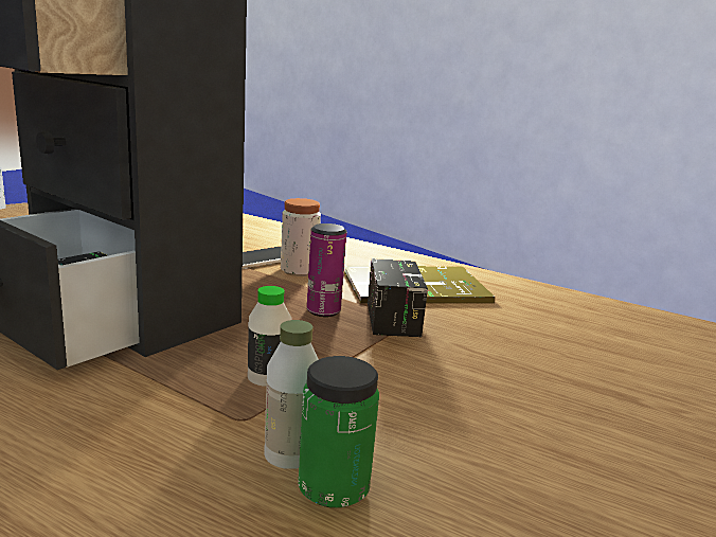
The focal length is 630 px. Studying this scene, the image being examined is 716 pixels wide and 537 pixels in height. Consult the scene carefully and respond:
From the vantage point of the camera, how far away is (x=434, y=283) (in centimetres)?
110.0

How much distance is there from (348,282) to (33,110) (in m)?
0.549

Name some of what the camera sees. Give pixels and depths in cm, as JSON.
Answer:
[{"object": "bottle", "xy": [287, 393], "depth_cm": 56.8}, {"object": "can", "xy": [326, 269], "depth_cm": 91.5}, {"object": "jar", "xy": [298, 234], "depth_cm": 108.3}]

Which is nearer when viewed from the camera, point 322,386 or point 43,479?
point 322,386

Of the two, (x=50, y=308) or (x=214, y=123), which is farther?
(x=214, y=123)

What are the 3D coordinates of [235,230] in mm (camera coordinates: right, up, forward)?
(-165, 51, 846)

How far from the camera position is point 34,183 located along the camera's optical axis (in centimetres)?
83.6

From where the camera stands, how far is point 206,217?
0.800 meters

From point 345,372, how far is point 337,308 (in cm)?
41.5

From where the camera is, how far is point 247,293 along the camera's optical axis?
3.310ft

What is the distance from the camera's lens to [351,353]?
32.86 inches

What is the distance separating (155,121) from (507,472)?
534 mm

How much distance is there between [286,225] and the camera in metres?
1.088

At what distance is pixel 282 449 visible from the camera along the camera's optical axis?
588 mm

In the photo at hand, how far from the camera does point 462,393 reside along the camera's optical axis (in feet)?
2.491

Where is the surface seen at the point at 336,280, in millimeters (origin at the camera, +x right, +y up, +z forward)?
(-32, -17, 926)

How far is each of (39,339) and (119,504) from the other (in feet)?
0.899
